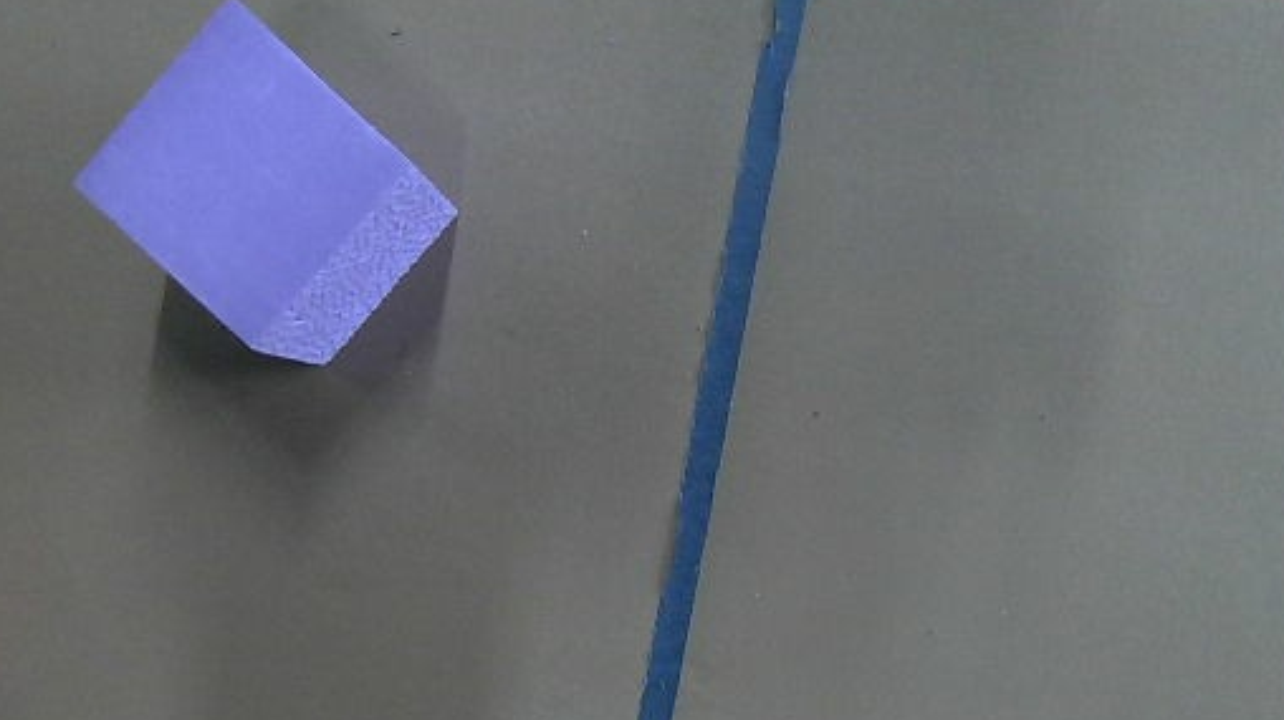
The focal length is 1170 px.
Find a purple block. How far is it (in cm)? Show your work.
Location: (261, 168)
Edges: (180, 287), (350, 103)
Apparent size = √((350 - 180)² + (287 - 103)²) = 251 px
True size ≈ 6.0 cm
Depth = focal length · true size / apparent size = 1170 · 6.0 / 251 = 28.0 cm
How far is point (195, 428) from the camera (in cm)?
34.4
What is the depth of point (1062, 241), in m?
0.333
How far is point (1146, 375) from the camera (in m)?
0.334
